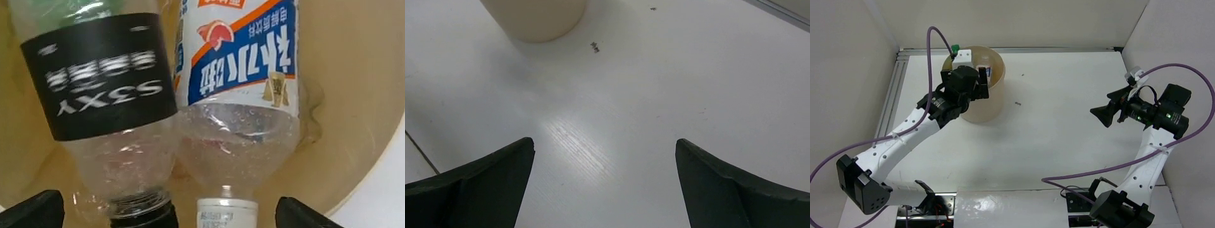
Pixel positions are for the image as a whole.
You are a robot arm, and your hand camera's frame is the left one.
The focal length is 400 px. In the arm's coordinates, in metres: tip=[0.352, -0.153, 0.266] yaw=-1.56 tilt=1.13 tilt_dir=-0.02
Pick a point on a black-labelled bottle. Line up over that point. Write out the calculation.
Black-labelled bottle: at (97, 79)
Spot straight below the gripper: (165, 208)
Error right in the picture ≈ -0.029 m
Error up in the picture ≈ 0.046 m
Picture right, in the arm's axes = (cos(yaw), sin(yaw)) = (cos(-1.56), sin(-1.56)) = (0.011, -1.000)
Picture up, in the arm's axes = (-sin(yaw), cos(yaw)) = (1.000, 0.011)
Move = error right · picture right + error up · picture up = -0.029 · (0.011, -1.000) + 0.046 · (1.000, 0.011) = (0.046, 0.030) m
Target = tip + move = (0.352, -0.153) + (0.046, 0.030) = (0.398, -0.123) m
Distance to move = √(0.046² + 0.030²) = 0.055 m
Lined up to begin with (within 0.02 m)? 0.055 ≥ 0.02, so no
